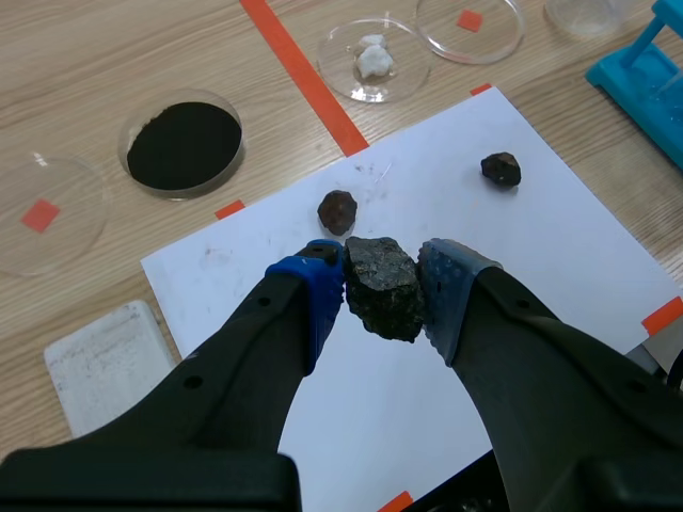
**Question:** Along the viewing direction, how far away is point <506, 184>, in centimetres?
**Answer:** 29.0

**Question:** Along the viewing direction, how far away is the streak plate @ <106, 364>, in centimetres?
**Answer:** 23.4

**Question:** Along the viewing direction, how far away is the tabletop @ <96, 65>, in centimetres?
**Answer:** 33.0

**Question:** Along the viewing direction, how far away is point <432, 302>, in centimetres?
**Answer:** 12.6

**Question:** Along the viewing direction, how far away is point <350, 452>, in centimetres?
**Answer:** 23.2

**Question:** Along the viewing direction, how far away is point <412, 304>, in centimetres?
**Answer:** 12.4

